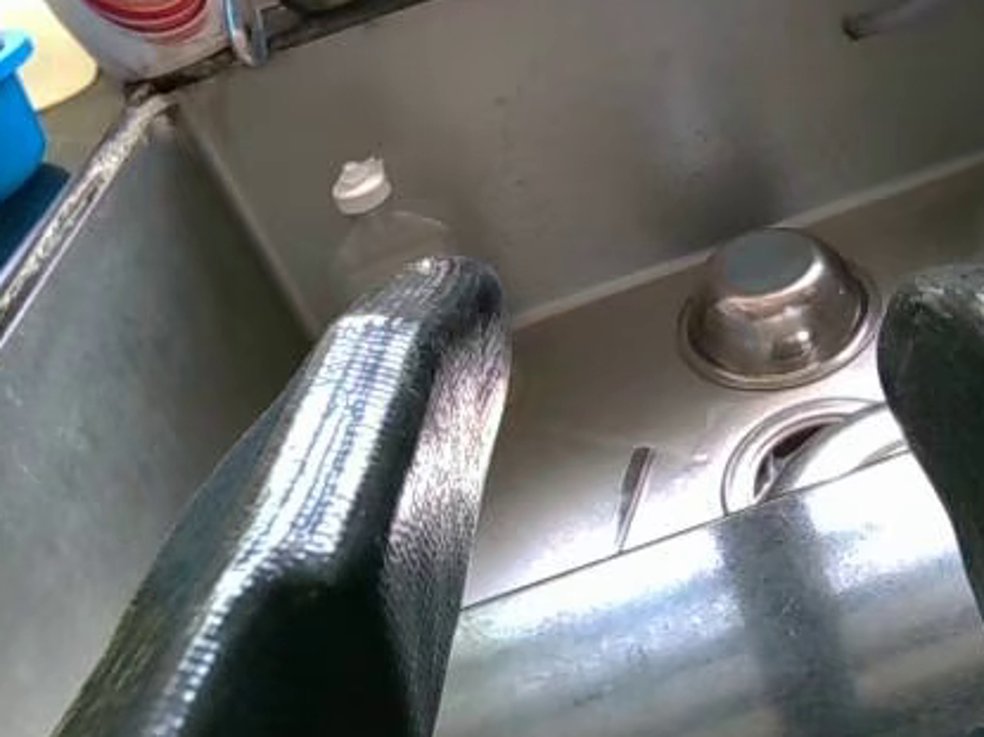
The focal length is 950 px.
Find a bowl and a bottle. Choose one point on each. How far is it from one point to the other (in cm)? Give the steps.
Bowl: at (774, 304), depth ≈ 53.4 cm
Bottle: at (382, 226), depth ≈ 50.3 cm
Offset across the image ≈ 21.7 cm
Depth offset = 53.4 - 50.3 = 3.1 cm
Total distance = √(offset across the image² + depth offset²) = √(21.7² + 3.1²) = 21.9 cm
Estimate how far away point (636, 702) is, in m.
0.119
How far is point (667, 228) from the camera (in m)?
0.624
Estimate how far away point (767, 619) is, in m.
0.124
